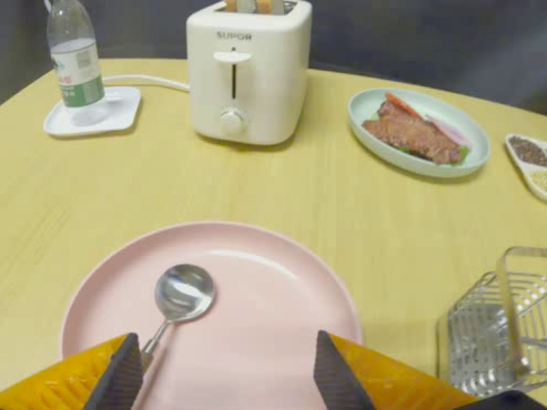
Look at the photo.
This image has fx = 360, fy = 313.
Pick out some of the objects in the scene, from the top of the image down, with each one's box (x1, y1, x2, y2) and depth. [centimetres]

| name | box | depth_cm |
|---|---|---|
| white divided sauce dish | [348, 88, 490, 178] | 49.2 |
| cooked meat | [363, 102, 462, 164] | 41.6 |
| metal spoon | [142, 264, 215, 370] | 26.6 |

